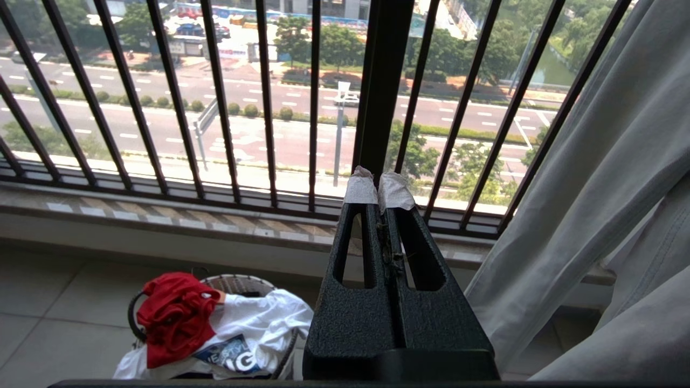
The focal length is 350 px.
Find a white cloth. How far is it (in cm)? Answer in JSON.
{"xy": [255, 322], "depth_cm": 85.5}
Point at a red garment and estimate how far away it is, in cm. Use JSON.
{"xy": [173, 313], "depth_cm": 78.9}
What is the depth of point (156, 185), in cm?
121.2
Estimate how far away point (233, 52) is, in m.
0.884
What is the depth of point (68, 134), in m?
1.084
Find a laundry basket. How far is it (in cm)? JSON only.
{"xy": [248, 286], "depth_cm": 97.8}
